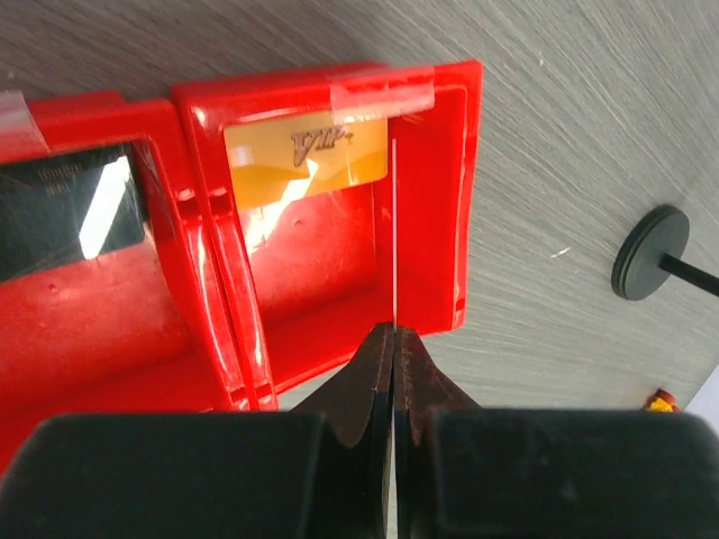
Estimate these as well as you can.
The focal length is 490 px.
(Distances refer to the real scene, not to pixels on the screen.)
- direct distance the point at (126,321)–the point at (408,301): 0.154 meters
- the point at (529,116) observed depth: 0.327 meters
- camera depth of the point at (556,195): 0.383 meters
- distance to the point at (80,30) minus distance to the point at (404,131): -0.048 meters
